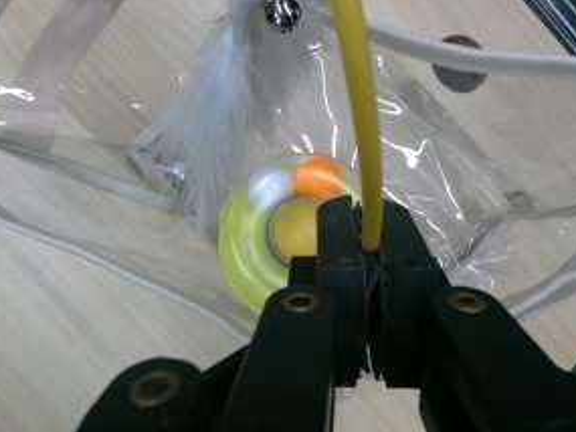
Pixel (98, 378) is at a depth of 32.7 cm.
The depth of pixel (322, 243) is 9.0 cm.
Of pixel (186, 47) and pixel (354, 364), the one farther from the camera is pixel (186, 47).
Looking through the camera, pixel (409, 420) is about 33.7 cm away.
From the lens, pixel (356, 297) is about 8.1 cm away.
Looking through the camera, pixel (184, 71) is about 34.1 cm away.
